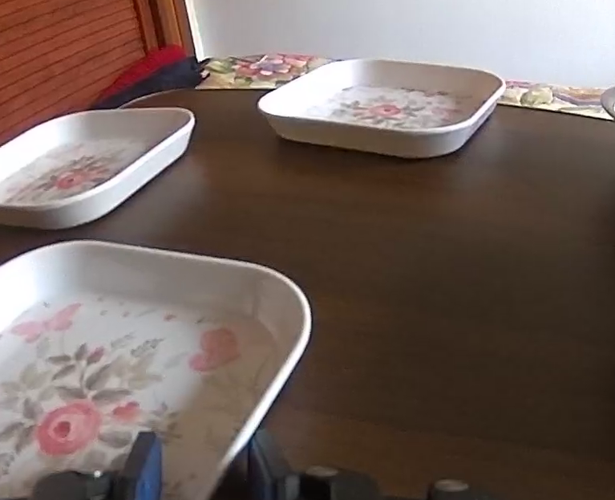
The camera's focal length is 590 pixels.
For this image, is the surface at (34,152) less than 7 inches away from the camera? Answer in JSON.

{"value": false}

Range to the surface at (134,213)? Measure in inches. Answer in JSON.

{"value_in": 12.8}

What's the z-distance of the surface at (503,462) from the camera? Measure in inches. Answer in JSON.

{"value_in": 6.4}

closest to cam between the surface at (471,359) and the surface at (11,409)? Answer in JSON.

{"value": "surface at (11,409)"}

What distance separates the surface at (201,75) from the camera? Measure in inches. Answer in JSON.

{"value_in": 53.5}

